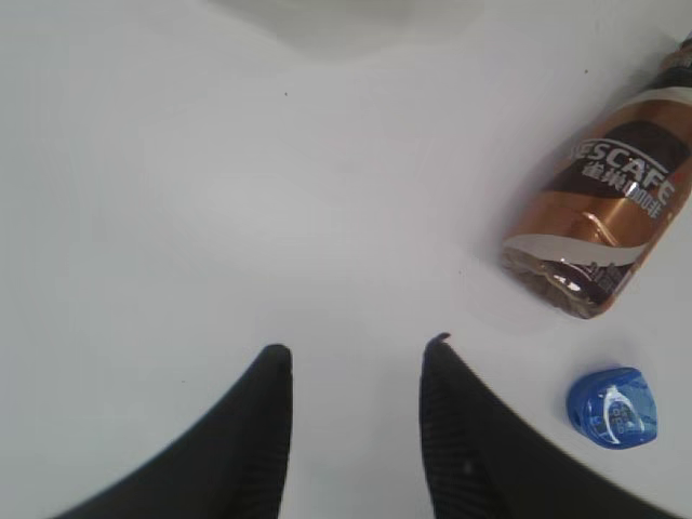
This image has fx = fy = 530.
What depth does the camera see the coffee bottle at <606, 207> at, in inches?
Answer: ~9.3 in
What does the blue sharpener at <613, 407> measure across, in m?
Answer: ~0.043 m
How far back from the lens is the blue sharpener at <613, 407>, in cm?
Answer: ~26.8 cm
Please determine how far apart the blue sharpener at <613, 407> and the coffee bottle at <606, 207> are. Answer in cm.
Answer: ~10.5 cm
